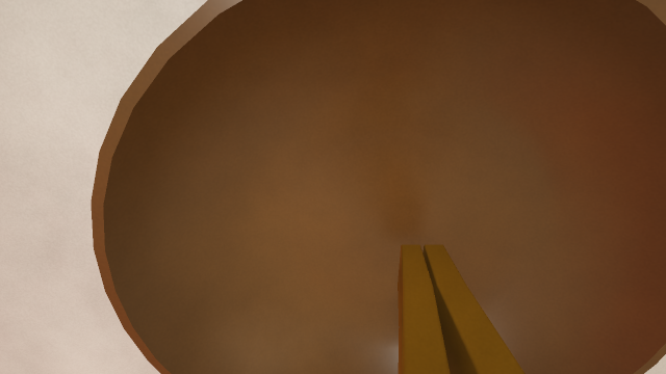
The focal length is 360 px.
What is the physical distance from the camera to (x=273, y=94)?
99mm

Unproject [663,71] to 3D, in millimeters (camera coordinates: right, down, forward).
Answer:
(71, -25, 78)

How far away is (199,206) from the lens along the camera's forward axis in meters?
0.114

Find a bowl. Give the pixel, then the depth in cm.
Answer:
[377,154], 11.6 cm

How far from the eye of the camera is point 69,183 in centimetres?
12.8

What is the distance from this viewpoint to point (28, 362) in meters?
0.171

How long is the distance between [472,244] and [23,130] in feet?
0.519

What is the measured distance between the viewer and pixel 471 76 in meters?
0.099

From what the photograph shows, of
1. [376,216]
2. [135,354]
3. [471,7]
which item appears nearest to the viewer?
[471,7]

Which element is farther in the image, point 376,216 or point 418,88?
point 376,216

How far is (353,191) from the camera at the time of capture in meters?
0.122

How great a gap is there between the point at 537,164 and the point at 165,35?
0.119m

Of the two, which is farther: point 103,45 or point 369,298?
point 369,298

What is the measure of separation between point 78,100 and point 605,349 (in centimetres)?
18.9

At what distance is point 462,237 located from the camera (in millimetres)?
130

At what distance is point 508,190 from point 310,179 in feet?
0.217

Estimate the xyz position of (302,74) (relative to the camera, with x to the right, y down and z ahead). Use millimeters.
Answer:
(-8, -30, 97)

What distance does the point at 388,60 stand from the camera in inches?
3.81
